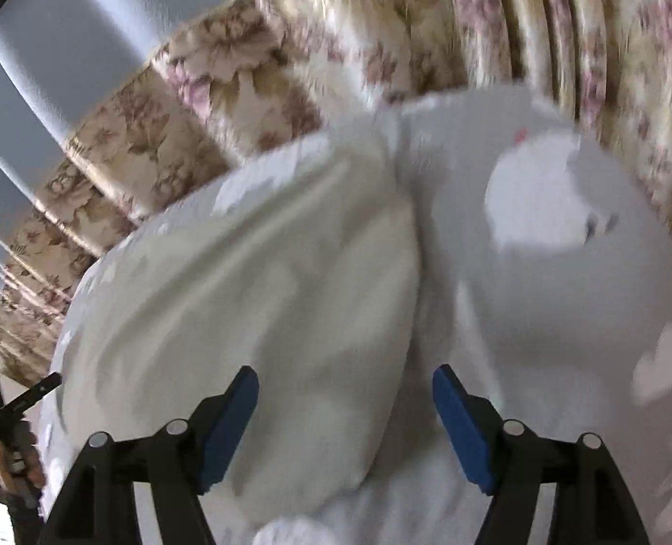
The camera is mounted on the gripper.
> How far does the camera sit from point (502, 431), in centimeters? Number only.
6.5
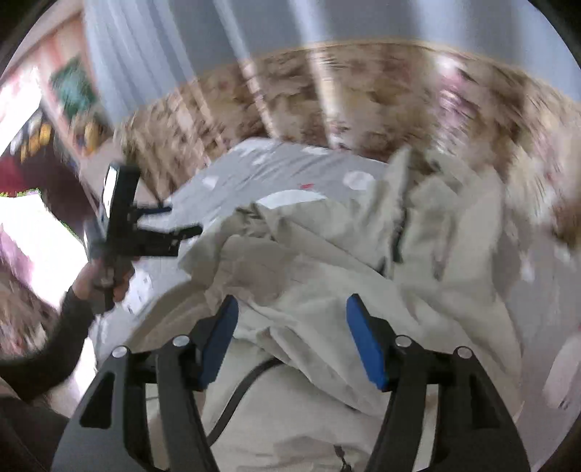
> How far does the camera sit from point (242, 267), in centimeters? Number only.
27.4
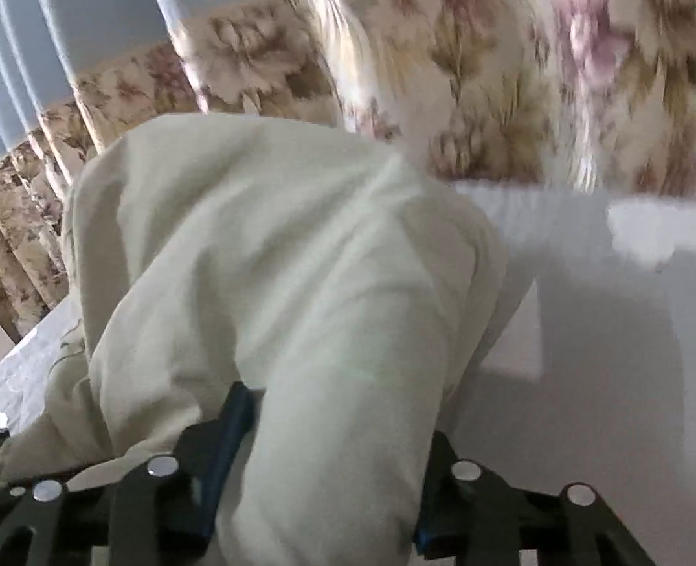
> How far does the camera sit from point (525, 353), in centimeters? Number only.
20.9
